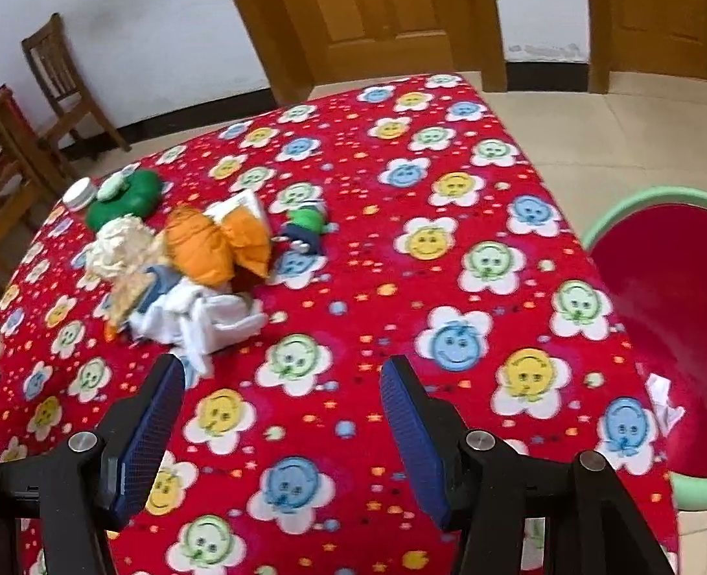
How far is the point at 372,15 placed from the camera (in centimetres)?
138.6

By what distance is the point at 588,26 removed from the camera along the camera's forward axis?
1.042m

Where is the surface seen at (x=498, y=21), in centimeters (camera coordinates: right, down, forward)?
(56.4, -91.6, 113.3)

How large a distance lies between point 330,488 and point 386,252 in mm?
143

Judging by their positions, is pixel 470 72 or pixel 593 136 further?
pixel 470 72

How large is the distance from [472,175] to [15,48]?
2.588 metres

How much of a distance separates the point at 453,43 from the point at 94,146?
6.722 ft

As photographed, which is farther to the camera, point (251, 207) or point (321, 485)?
point (251, 207)

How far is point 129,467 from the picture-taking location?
65mm

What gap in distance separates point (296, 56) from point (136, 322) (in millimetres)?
1682

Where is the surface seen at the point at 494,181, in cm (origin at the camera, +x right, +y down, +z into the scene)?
(10.2, -7.2, 26.4)

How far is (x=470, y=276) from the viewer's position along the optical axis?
222mm

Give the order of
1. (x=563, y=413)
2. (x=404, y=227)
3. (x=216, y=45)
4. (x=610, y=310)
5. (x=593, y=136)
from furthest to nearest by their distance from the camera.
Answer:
(x=216, y=45) > (x=593, y=136) > (x=404, y=227) > (x=610, y=310) > (x=563, y=413)

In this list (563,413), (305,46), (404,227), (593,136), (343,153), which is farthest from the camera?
(305,46)

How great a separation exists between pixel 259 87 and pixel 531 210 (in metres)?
1.647

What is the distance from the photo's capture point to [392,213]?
271mm

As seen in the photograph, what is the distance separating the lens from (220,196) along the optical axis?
33.7 centimetres

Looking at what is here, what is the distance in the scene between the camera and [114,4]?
122.0 centimetres

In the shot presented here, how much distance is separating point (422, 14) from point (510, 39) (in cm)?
39.6

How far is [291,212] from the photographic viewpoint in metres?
0.270

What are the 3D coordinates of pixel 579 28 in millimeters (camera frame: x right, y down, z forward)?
(877, -895, 1065)

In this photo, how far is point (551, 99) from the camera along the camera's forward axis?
126.8 centimetres
